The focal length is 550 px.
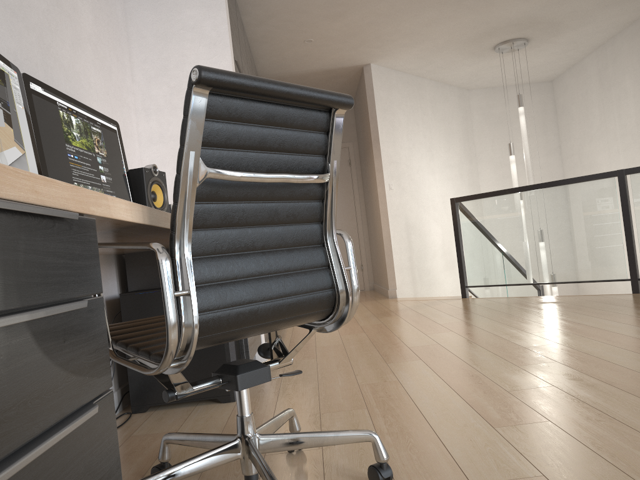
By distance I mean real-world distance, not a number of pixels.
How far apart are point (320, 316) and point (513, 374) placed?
1.28m

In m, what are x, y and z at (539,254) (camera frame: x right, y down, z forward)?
(1.96, 0.13, 4.97)

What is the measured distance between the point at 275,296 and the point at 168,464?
2.20ft

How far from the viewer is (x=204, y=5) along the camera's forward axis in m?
3.32

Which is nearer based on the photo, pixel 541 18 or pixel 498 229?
pixel 498 229

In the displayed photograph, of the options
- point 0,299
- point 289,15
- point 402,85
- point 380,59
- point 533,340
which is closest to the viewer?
point 0,299

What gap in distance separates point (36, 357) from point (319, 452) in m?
1.19

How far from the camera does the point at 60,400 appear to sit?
716 mm

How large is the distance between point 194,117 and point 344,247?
269 inches

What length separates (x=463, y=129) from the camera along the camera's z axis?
776 cm

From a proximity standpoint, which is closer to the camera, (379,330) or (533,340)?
(533,340)

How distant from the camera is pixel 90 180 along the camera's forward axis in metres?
2.07

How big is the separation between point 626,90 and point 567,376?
17.1 feet

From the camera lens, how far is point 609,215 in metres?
4.55

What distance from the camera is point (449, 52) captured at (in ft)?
20.6

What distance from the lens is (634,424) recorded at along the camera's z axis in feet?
5.35

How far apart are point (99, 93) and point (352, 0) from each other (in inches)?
108

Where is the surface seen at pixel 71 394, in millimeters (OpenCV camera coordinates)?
(-336, 209, 749)

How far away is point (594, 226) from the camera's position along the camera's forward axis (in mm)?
4635

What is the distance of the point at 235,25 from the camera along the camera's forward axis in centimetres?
392

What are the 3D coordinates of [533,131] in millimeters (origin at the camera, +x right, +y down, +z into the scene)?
(3074, -1562, 7982)

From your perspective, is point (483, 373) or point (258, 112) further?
point (483, 373)

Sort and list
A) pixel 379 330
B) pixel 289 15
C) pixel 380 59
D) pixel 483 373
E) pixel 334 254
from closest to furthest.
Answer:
pixel 334 254, pixel 483 373, pixel 379 330, pixel 289 15, pixel 380 59
